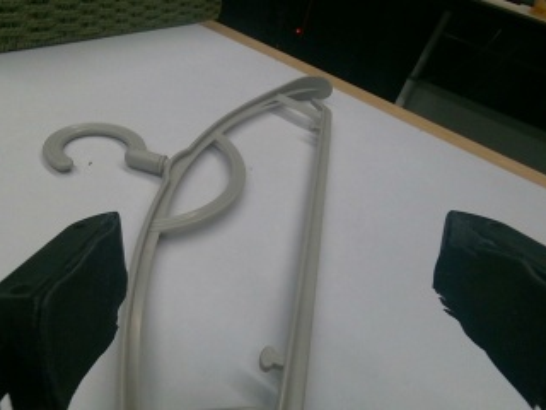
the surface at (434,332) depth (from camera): 207 mm
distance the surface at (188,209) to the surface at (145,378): 104 mm
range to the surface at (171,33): 450 mm
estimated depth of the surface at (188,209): 225 mm
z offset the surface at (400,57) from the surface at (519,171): 1165 mm
